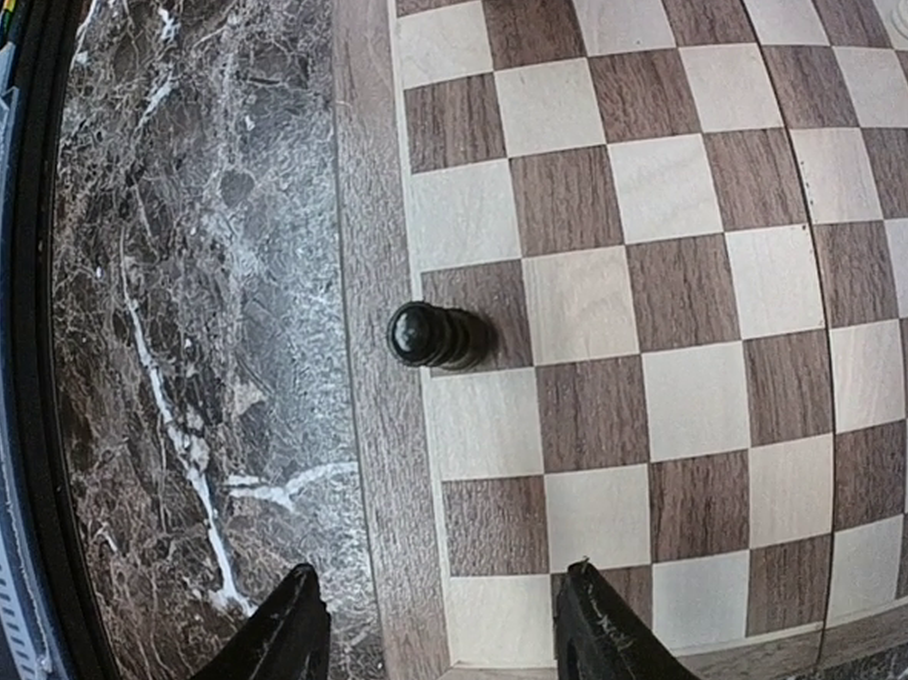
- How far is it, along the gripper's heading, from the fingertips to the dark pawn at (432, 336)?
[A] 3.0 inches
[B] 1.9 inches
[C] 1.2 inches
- [C] 1.2 inches
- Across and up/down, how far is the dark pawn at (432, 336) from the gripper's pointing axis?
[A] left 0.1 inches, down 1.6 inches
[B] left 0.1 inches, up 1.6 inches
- [B] left 0.1 inches, up 1.6 inches
